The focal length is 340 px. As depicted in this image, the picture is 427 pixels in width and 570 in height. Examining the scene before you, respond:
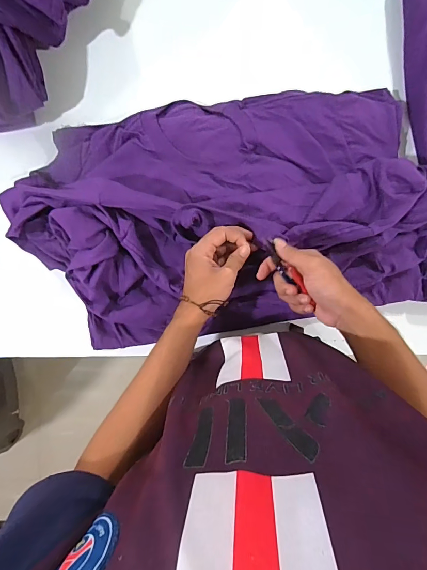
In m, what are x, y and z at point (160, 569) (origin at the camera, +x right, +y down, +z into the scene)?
(-0.027, 0.146, 0.175)

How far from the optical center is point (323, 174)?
1.766 feet

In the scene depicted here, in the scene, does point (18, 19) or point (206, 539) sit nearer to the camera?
point (206, 539)

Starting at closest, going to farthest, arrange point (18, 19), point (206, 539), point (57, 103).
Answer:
point (206, 539), point (18, 19), point (57, 103)

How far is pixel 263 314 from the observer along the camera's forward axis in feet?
1.787

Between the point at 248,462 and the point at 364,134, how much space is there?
19.96 inches

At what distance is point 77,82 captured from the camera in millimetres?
566

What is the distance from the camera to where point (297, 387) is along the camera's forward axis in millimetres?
327

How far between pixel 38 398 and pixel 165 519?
143.2 cm

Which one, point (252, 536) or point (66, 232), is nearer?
point (252, 536)

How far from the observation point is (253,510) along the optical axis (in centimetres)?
20.2

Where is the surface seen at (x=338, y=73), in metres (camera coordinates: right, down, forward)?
(0.214, -0.359, 0.582)

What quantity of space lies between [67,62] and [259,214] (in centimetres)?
39.1

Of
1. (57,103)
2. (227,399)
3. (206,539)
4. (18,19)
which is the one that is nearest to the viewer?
(206,539)

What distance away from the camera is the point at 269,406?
299 mm

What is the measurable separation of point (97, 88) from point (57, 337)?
0.899 m

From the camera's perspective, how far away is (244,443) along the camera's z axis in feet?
0.841

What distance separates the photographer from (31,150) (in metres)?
0.576

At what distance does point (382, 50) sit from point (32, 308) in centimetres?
115.0

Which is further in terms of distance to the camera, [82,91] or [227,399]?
[82,91]

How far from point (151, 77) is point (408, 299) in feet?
1.847

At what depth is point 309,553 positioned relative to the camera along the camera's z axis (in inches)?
6.93

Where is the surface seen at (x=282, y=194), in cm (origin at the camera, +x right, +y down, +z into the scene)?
(11.0, -14.4, 54.4)
